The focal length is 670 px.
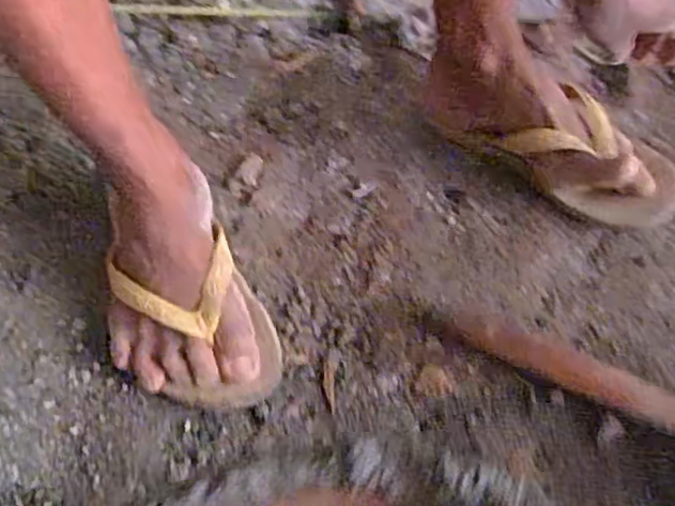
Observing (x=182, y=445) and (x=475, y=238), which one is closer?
(x=182, y=445)

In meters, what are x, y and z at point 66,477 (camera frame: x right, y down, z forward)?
(-0.174, 0.146, 0.440)

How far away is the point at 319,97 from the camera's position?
69.3cm

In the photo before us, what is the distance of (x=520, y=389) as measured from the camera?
45.3 cm

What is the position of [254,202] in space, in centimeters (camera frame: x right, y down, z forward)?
(-7.0, -4.2, 58.6)

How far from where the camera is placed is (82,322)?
1.671ft

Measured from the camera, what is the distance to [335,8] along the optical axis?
0.793m

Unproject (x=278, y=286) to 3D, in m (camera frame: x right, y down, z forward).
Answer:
(-0.045, 0.027, 0.538)

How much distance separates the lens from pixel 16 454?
448 mm

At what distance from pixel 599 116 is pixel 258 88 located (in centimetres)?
34.7

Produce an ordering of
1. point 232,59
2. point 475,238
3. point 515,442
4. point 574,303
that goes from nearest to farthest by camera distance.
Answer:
point 515,442
point 574,303
point 475,238
point 232,59

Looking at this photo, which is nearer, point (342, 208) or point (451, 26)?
point (451, 26)

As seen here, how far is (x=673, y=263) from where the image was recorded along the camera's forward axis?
1.677 feet

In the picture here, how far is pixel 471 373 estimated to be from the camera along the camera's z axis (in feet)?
1.538

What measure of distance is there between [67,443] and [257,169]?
11.04 inches

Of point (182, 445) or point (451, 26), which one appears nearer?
point (182, 445)

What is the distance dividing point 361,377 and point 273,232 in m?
0.155

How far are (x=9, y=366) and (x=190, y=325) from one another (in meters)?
0.136

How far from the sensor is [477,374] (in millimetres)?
467

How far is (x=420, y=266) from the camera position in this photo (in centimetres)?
53.7

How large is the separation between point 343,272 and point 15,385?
249 millimetres

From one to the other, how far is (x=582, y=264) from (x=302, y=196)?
0.246 m

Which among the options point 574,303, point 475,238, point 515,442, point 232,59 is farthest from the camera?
point 232,59
